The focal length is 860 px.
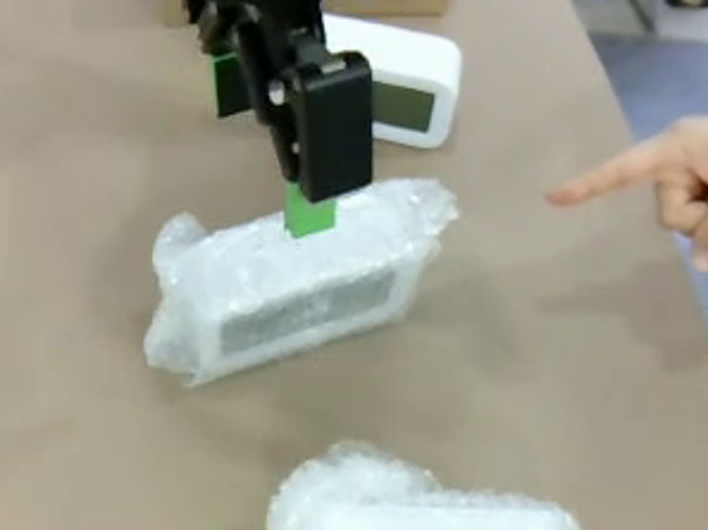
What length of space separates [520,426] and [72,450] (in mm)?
269

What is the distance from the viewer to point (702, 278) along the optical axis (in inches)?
71.70

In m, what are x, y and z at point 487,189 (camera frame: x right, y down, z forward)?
(0.097, -0.056, 0.625)

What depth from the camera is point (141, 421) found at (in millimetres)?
496

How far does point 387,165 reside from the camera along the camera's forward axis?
630mm

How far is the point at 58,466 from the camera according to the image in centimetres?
47.3

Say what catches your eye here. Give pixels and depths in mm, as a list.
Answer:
- bare white clock (394, 75): 593 mm

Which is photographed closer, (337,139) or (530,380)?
(337,139)

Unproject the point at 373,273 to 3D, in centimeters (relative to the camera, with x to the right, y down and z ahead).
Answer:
(1.1, 0.4, 49.1)

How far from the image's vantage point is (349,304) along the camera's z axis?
0.51 metres

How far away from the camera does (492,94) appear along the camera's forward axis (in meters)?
0.69

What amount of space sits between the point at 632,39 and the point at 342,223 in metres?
2.04

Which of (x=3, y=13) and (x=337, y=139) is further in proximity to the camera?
(x=3, y=13)

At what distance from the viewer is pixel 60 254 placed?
22.10 inches

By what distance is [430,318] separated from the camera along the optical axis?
0.56 meters

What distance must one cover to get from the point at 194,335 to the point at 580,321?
256 millimetres

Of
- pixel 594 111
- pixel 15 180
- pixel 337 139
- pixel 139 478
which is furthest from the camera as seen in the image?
pixel 594 111

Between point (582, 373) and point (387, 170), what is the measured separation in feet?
0.66
